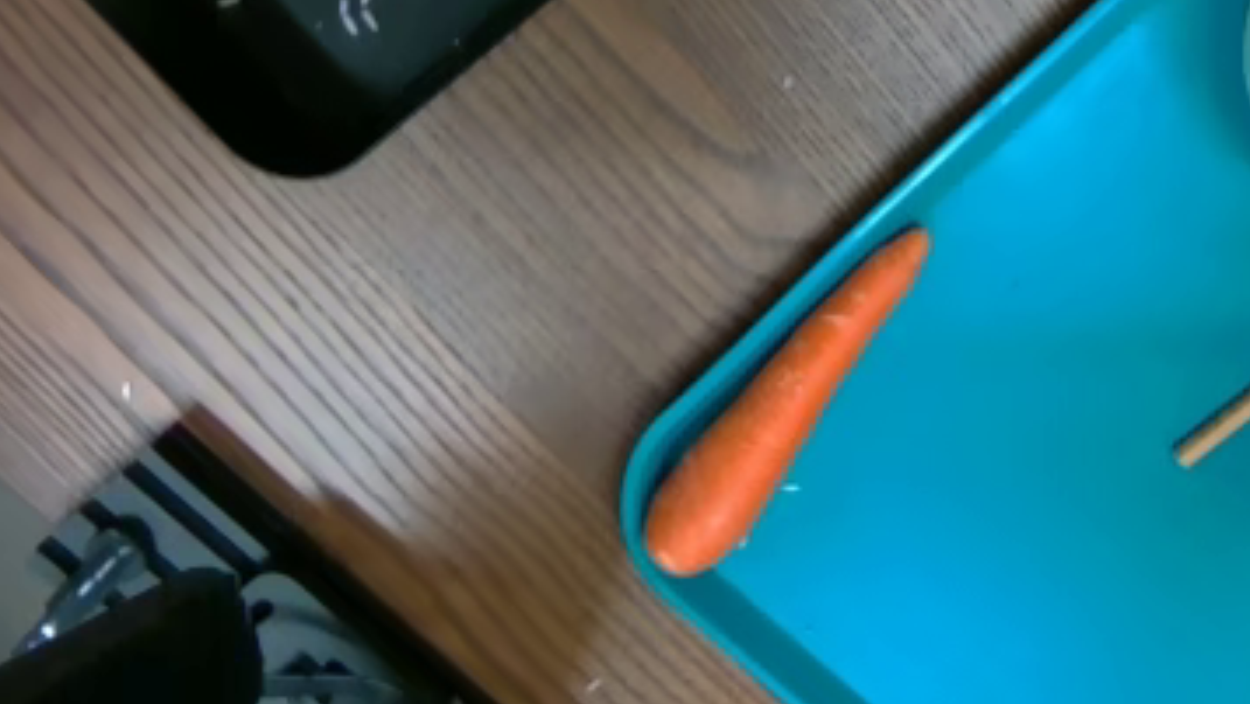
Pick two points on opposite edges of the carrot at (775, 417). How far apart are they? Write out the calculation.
Real size ≈ 13.6 cm
Edge pixels: (660, 566), (922, 229)
Apparent size = √((922 − 660)² + (566 − 229)²) = 427 px
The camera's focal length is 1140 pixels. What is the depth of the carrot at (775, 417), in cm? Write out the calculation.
Distance = focal length × real size ÷ apparent size = 1140 × 13.6 ÷ 427 = 36.3 cm
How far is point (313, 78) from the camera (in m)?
0.342
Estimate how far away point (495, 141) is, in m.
0.351
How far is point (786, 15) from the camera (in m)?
0.348
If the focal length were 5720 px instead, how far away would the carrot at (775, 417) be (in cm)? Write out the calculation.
Distance = focal length × real size ÷ apparent size = 5720 × 13.6 ÷ 427 = 182.2 cm
